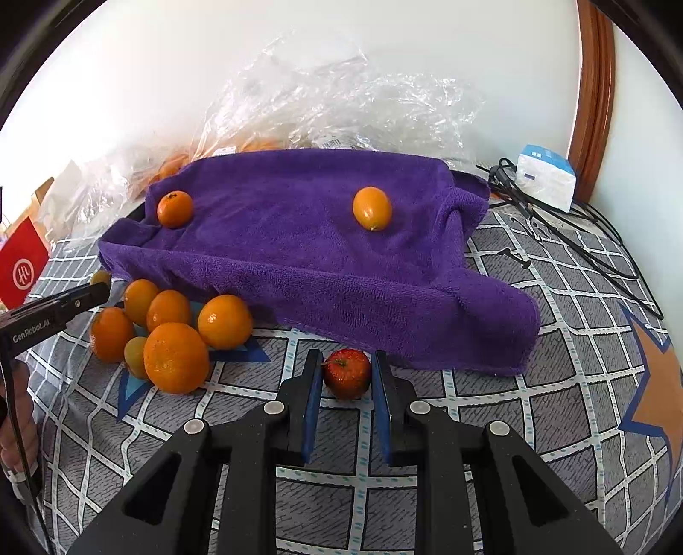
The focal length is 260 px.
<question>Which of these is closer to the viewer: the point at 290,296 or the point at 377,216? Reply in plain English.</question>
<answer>I'd say the point at 290,296.</answer>
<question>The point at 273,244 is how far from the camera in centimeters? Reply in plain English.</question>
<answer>I'd say 20.1 cm.</answer>
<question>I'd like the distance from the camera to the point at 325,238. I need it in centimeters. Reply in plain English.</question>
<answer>Maybe 19.9 cm.</answer>
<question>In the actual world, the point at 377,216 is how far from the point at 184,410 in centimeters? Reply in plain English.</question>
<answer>My estimate is 18.3 cm.</answer>
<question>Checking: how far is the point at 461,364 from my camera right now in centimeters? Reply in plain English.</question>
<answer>The camera is 12.5 cm from the point at 461,364.</answer>
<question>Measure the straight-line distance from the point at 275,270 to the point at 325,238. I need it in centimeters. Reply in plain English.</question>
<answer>It's about 7.5 cm.</answer>
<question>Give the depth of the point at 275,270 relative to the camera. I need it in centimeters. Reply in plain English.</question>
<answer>The depth is 13.3 cm.</answer>
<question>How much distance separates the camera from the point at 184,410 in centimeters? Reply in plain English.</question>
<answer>Roughly 11.3 cm from the viewpoint.</answer>
